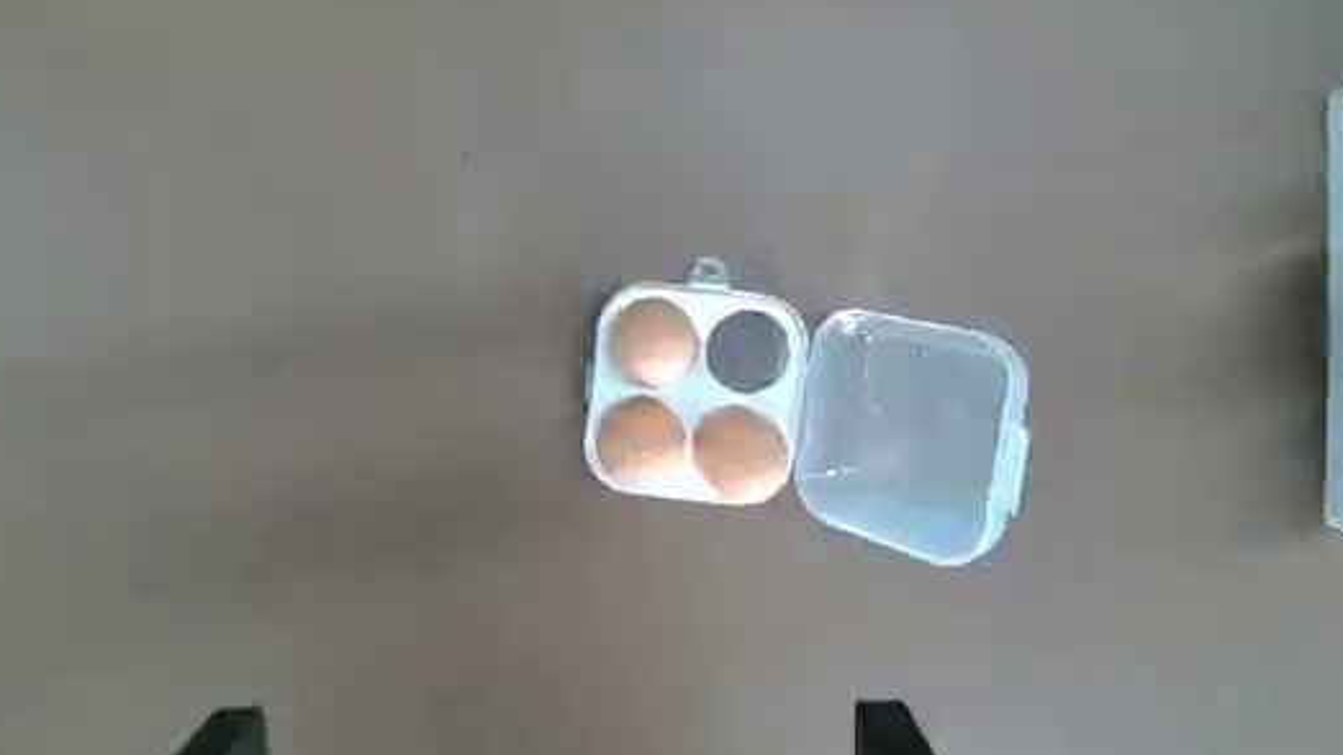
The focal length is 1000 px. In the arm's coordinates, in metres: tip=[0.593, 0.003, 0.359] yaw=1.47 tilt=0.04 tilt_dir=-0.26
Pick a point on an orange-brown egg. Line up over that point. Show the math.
Orange-brown egg: at (640, 432)
Spot straight below the gripper: (613, 375)
Gap right in the picture ≈ 0.013 m
Gap up in the picture ≈ -0.026 m
Picture right, in the arm's axes = (cos(yaw), sin(yaw)) = (cos(1.47), sin(1.47)) = (0.101, 0.995)
Picture up, in the arm's axes = (-sin(yaw), cos(yaw)) = (-0.995, 0.101)
Move = gap right × picture right + gap up × picture up = 0.013 × (0.101, 0.995) + (-0.026) × (-0.995, 0.101) = (0.027, 0.010) m
Target = tip + move = (0.593, 0.003) + (0.027, 0.010) = (0.620, 0.013) m
Length of the move = √(0.027² + 0.010²) = 0.029 m
Lined up to begin with (within 0.02 m)? 0.029 ≥ 0.02, so no
